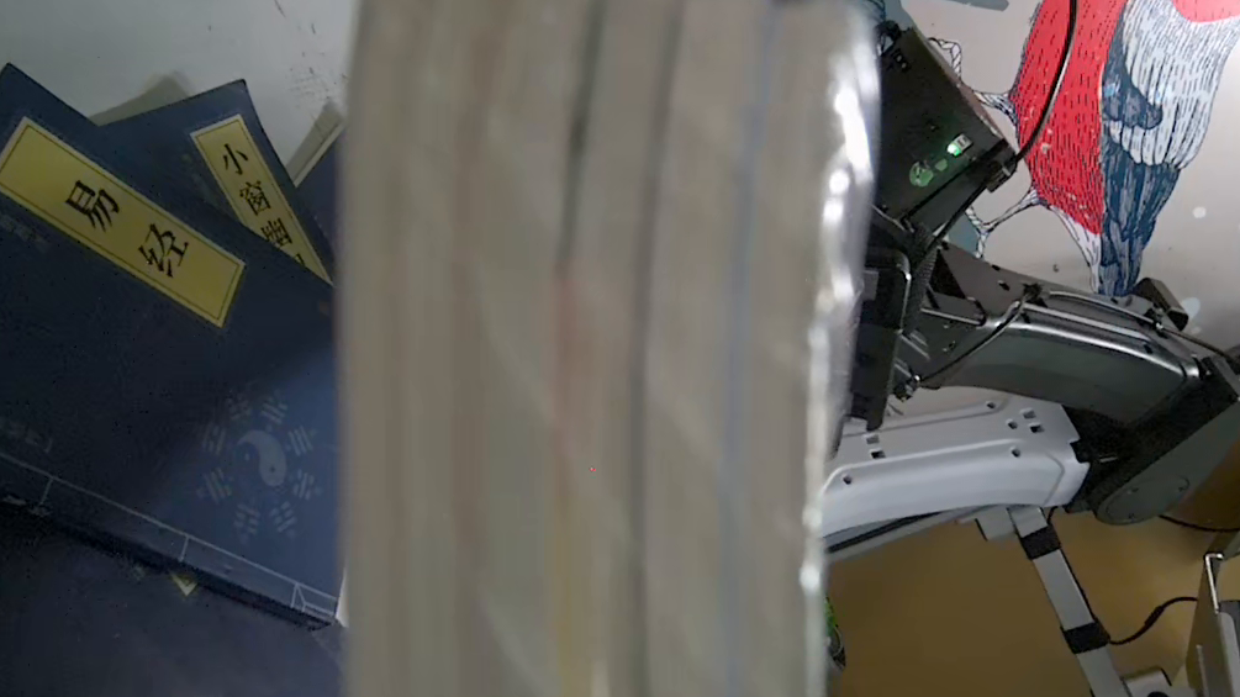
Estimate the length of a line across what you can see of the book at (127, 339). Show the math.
Physical size ≈ 13.4 cm
Opposite edges: (54, 517), (191, 186)
Size in pixels = √((191 - 54)² + (517 - 186)²) = 358 px
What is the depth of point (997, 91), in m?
0.727
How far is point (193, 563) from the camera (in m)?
0.289
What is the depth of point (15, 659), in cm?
23.6
